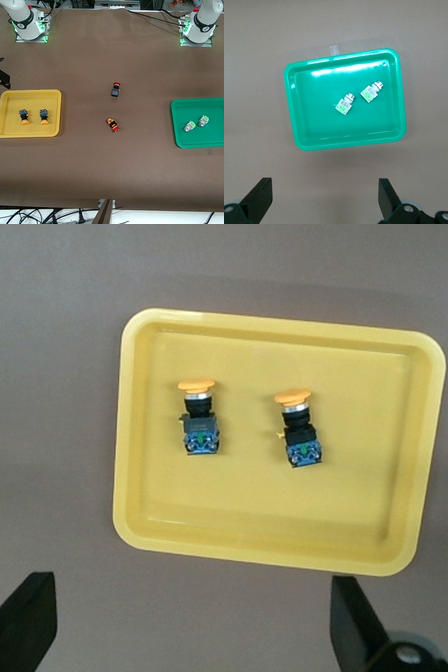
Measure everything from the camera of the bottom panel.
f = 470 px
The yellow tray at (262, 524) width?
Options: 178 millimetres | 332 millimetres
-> 332 millimetres
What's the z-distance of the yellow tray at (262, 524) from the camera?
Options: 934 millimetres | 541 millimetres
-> 541 millimetres
